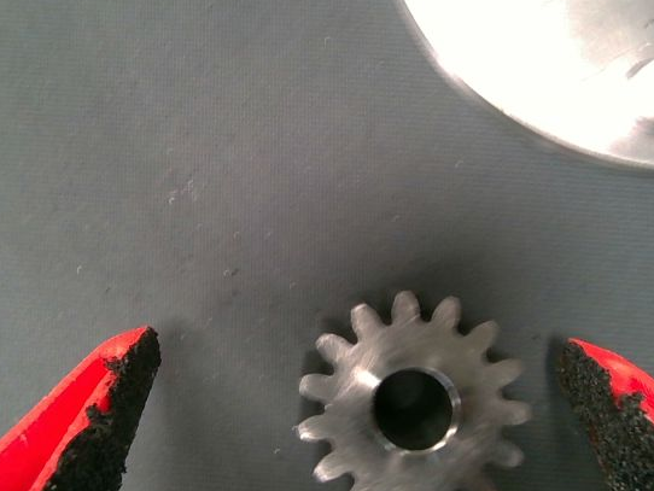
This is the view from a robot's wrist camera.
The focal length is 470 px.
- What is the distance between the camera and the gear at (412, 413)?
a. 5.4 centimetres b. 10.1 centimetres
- b
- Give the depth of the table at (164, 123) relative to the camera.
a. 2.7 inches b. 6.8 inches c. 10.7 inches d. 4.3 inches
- d
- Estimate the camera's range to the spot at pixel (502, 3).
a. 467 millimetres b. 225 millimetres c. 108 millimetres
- c
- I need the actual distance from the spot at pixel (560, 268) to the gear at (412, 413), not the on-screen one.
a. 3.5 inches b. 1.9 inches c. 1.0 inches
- b
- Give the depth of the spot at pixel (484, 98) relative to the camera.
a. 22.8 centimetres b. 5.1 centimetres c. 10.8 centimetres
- c
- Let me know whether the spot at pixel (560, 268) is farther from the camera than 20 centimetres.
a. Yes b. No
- b
